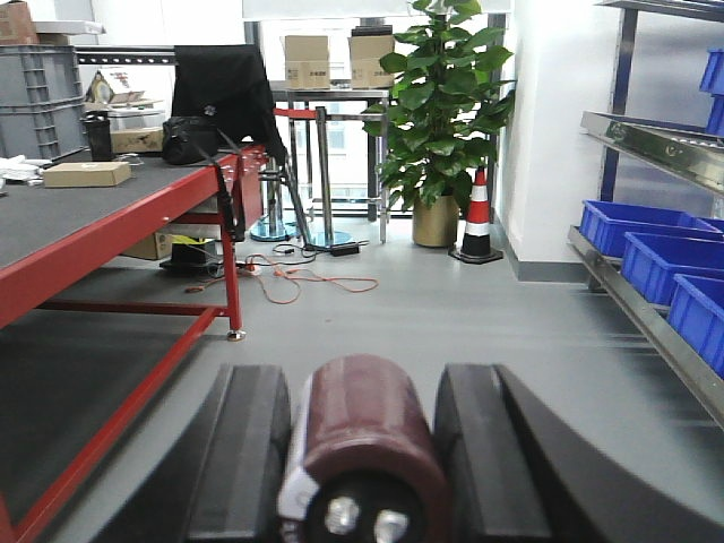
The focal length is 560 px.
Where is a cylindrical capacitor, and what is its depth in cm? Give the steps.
Location: (368, 441)
Edge pixels: (290, 448), (434, 448)
Apparent span = 434 - 290 = 144 px
Physical span ~ 2.3 cm
Depth = focal length * physical span / apparent span = 560 * 2.3 / 144 = 8.9 cm
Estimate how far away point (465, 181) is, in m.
3.069
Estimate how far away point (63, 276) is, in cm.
121.9
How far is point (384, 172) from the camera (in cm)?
317.6
